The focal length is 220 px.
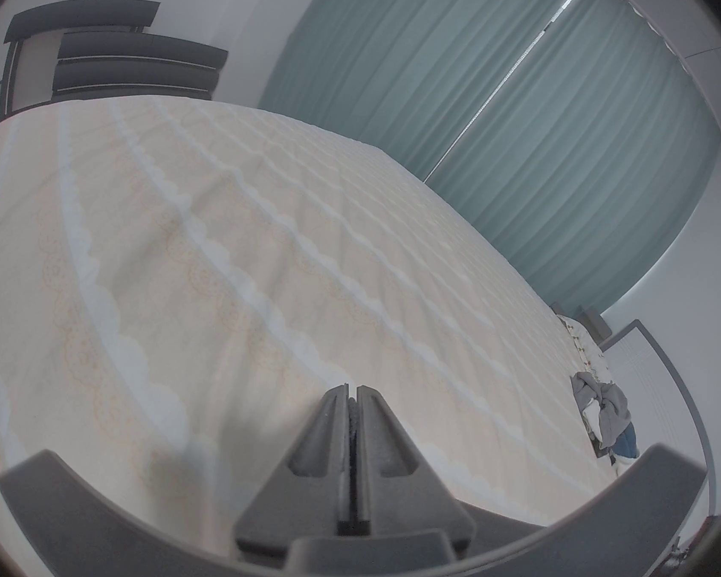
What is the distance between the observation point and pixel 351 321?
16.1cm

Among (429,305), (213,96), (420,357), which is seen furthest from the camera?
(213,96)

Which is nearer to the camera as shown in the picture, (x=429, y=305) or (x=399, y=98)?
(x=429, y=305)

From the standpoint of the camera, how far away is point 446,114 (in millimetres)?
1094

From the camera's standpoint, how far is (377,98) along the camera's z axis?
118.4 centimetres

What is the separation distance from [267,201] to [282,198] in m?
0.023

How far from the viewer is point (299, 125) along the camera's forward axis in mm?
511

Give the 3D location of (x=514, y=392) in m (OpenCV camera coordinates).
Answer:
(0.193, 0.131, 0.230)

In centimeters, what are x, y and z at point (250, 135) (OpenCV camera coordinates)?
(-17.5, -24.4, 28.4)

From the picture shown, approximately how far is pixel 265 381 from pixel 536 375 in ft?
1.386

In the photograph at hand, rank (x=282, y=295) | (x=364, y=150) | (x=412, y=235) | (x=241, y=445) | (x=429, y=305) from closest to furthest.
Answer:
1. (x=241, y=445)
2. (x=282, y=295)
3. (x=429, y=305)
4. (x=412, y=235)
5. (x=364, y=150)

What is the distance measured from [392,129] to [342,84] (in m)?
0.516

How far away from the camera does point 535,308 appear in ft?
2.325

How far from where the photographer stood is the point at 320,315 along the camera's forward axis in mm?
148

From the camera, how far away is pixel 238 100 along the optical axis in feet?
4.269

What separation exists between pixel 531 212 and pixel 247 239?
161.6 centimetres

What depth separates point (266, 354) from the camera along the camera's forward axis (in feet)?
0.362

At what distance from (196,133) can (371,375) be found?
0.342m

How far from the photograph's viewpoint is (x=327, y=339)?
0.139m

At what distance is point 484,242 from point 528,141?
818 mm

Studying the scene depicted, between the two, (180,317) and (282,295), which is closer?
(180,317)

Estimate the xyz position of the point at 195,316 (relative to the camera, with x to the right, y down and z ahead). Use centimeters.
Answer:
(-8.6, 1.6, 9.8)
